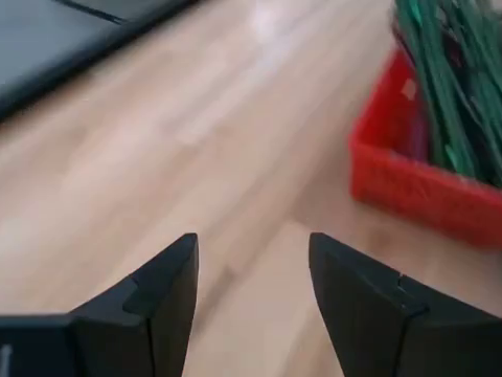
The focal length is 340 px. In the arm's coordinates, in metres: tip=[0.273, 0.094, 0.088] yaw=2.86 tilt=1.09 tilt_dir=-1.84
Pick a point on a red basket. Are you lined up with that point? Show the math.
Red basket: pixel (479, 214)
Spot straight below the gripper: (247, 353)
Error right in the image ≈ 0.130 m
Error up in the image ≈ 0.057 m
Image right, in the arm's axes = (cos(yaw), sin(yaw)) = (cos(2.86), sin(2.86)) = (-0.961, 0.278)
Image up, in the arm's axes = (-sin(yaw), cos(yaw)) = (-0.278, -0.961)
Move = error right * image right + error up * image up = 0.130 * (-0.961, 0.278) + 0.057 * (-0.278, -0.961) = (-0.141, -0.019) m
Target = tip + move = (0.273, 0.094) + (-0.141, -0.019) = (0.132, 0.075) m
Length of the move = sqrt((-0.141)^2 + (-0.019)^2) = 0.142 m
Lined up (within 0.02 m)? 0.142 >= 0.02, so no
